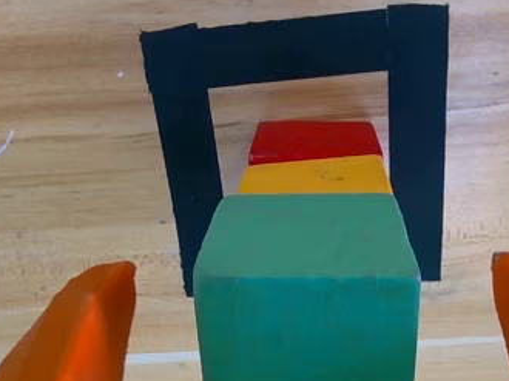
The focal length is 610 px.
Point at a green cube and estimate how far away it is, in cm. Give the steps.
Position in the image: (309, 312)
Edges: (196, 317), (417, 317)
Size in the image = 417 − 196 = 221 px
True size ≈ 4.0 cm
Depth = focal length × true size ÷ size in the image = 610 × 4.0 ÷ 221 = 11.0 cm
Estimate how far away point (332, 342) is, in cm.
11.1
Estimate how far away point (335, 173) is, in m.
0.158
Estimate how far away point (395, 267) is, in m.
0.108
